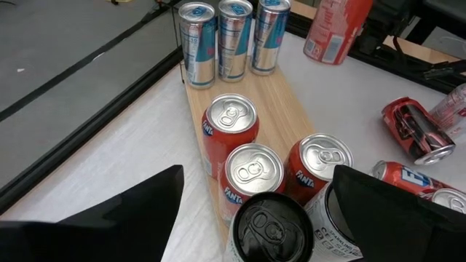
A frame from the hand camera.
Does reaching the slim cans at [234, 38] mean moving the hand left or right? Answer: left
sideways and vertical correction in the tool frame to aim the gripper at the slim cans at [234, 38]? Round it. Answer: left: 1 cm, up: 7 cm
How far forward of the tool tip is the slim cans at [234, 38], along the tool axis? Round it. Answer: around 30 cm
